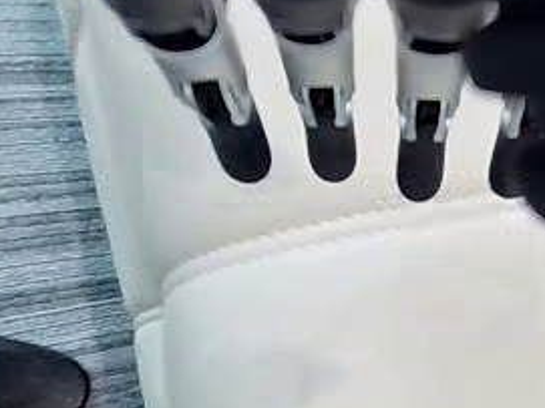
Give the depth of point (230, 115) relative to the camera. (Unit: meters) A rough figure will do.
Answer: Looks like 0.15 m.
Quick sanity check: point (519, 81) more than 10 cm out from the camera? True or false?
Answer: False
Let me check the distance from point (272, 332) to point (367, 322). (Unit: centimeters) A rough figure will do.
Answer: They're about 4 cm apart.
